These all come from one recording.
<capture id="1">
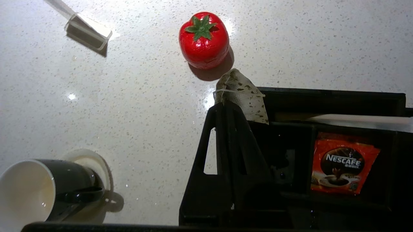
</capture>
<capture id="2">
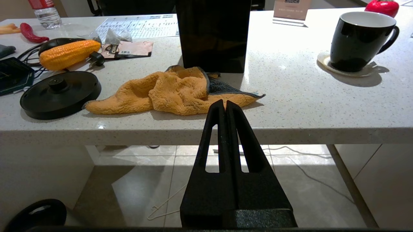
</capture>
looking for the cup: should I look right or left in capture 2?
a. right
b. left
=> a
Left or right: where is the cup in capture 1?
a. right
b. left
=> b
